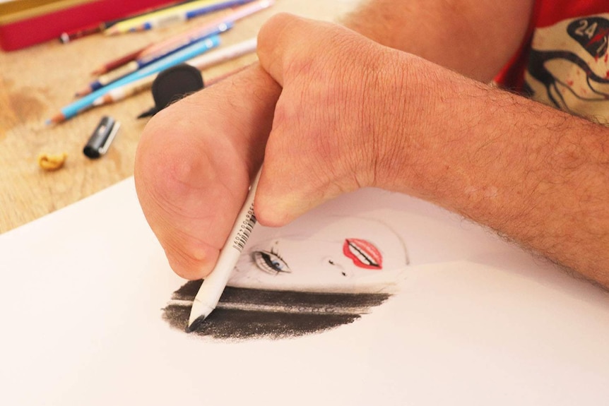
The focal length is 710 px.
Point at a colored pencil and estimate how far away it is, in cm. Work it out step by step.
Location: (135, 76)
Opposite edges: (46, 121), (218, 37)
Size in the image = √((218 - 46)² + (121 - 37)²) = 191 px
Physical size ≈ 15.0 cm
Distance from the camera = focal length × physical size / size in the image = 710 × 15.0 / 191 = 55.8 cm
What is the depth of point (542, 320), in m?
0.361
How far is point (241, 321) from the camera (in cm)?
37.7
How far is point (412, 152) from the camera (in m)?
0.388
